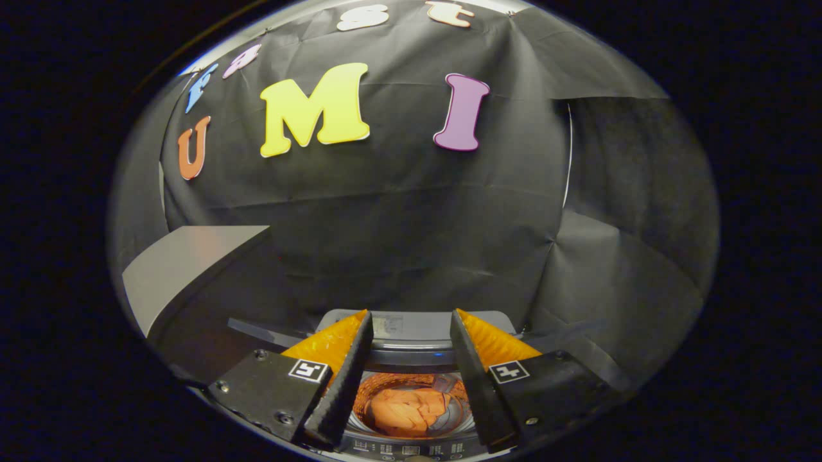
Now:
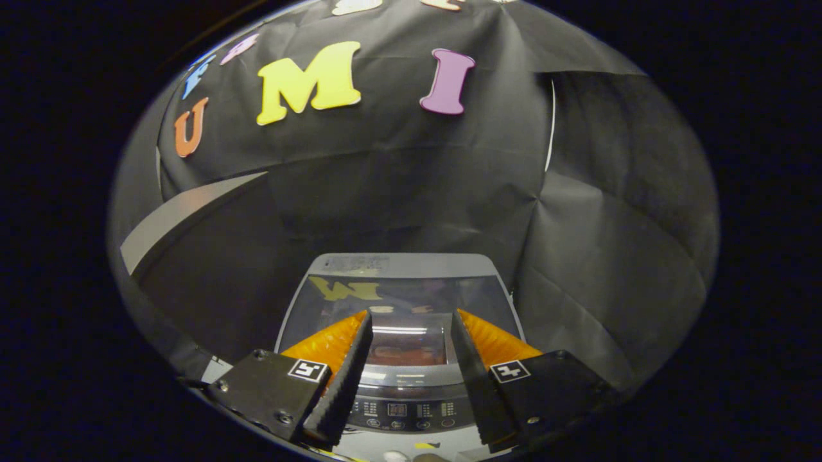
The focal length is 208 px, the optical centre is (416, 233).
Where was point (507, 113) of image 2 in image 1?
[522, 148]
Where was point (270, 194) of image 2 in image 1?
[276, 229]
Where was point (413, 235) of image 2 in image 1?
[424, 279]
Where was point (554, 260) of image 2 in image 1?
[568, 300]
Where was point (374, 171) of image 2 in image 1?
[384, 213]
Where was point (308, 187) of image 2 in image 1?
[316, 225]
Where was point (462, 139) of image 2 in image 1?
[476, 178]
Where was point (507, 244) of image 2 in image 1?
[521, 286]
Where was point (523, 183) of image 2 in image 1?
[539, 225]
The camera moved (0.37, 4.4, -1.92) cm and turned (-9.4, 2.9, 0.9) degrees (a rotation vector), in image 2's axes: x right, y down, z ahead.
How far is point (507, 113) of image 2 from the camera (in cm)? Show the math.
Same point in image 1: (522, 148)
Lens distortion: too large to triangulate
Depth by eye: about 40.3 cm
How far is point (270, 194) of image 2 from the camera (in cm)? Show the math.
Same point in image 1: (276, 229)
Lens distortion: too large to triangulate
Depth by eye: about 46.2 cm
